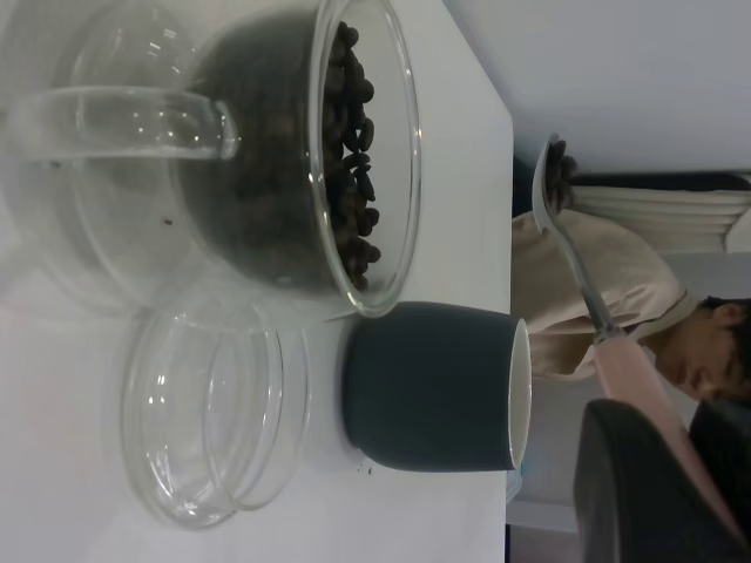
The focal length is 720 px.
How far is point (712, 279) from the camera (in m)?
1.387
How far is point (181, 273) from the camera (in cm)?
24.3
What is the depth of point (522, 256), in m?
1.160
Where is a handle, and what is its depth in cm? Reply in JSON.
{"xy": [136, 114], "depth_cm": 13.5}
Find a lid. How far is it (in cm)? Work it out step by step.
Position in the image: (215, 401)
Edges: (214, 331), (214, 524)
Apparent size = 524 - 331 = 193 px
True size: about 7.3 cm
Distance from the camera = focal length * true size / apparent size = 720 * 7.3 / 193 = 27.2 cm
